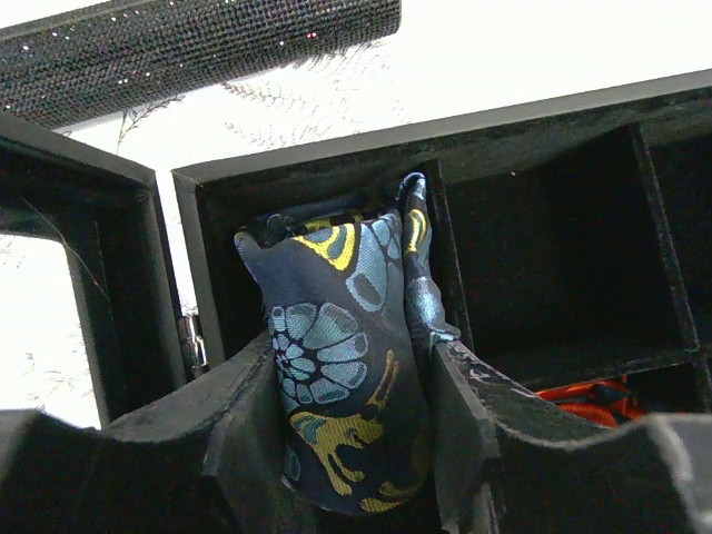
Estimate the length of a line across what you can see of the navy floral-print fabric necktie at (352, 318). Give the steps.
Physical span ≈ 8.1 cm
Edge pixels: (329, 200), (390, 507)
Apparent span = sqrt((390 - 329)^2 + (507 - 200)^2) = 313 px
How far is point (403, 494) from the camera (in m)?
0.118
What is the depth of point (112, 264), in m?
0.130
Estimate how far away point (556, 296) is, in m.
0.215
